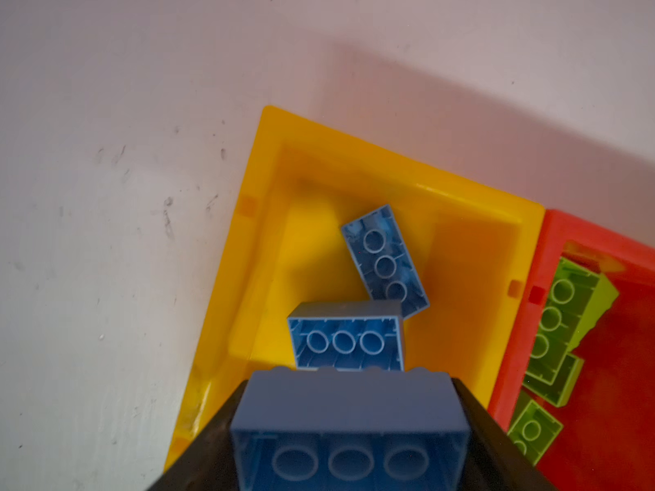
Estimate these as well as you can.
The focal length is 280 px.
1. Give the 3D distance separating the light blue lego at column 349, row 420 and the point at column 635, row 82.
29.1 centimeters.
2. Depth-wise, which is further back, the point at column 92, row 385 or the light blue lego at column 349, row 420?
The point at column 92, row 385.
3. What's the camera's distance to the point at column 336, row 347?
15.3 centimeters.
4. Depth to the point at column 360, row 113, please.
17.6 centimeters.
